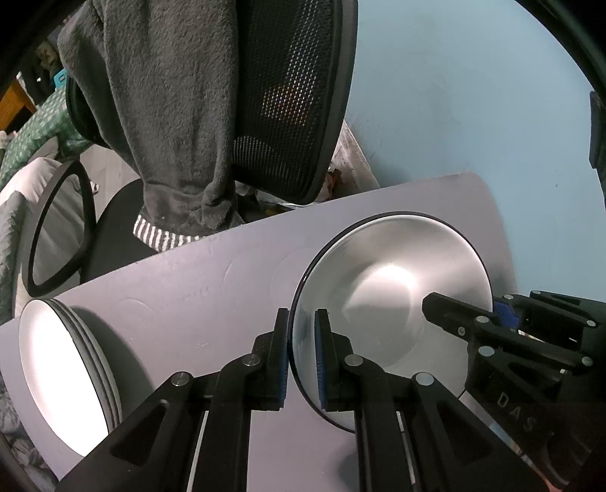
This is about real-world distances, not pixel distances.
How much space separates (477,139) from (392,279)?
271mm

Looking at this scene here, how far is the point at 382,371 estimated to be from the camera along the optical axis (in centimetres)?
6.9

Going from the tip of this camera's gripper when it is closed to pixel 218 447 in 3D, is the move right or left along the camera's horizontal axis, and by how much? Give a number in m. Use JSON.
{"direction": "left", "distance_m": 0.020}

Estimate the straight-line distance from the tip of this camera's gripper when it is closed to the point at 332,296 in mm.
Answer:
22

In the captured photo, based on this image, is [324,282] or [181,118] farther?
[181,118]

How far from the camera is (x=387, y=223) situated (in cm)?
10.5

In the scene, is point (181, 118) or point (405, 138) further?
point (405, 138)

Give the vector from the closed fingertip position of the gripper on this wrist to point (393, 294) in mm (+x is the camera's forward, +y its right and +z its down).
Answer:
(6, 58, -10)

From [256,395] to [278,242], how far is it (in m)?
0.140

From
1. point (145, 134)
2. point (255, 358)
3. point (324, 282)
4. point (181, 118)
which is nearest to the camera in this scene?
point (255, 358)

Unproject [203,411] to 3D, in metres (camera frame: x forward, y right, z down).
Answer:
(0.062, -0.034, 0.055)

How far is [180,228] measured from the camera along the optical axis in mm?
373

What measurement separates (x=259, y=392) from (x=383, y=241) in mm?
96

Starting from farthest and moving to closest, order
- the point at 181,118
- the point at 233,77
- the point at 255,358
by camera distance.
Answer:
1. the point at 181,118
2. the point at 233,77
3. the point at 255,358

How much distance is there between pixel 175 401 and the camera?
5.4cm

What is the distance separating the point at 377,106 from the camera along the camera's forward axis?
1.310 feet

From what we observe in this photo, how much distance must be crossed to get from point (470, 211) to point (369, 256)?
0.661 feet

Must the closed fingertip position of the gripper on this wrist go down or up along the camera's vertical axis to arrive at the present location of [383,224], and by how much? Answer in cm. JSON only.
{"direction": "up", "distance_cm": 4.9}

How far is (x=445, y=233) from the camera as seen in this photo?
0.101 metres

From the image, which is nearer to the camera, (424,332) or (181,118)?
(424,332)

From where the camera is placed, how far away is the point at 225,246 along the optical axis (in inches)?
7.34

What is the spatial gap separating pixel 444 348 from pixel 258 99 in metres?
0.271

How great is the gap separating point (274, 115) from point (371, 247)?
0.578 ft

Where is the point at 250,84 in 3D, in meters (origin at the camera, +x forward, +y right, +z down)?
(0.185, -0.052, -0.174)

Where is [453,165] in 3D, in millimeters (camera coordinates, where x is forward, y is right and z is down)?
(288, 240, -141)

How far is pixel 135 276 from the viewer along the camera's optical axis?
171 mm

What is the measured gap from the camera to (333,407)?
0.201 feet
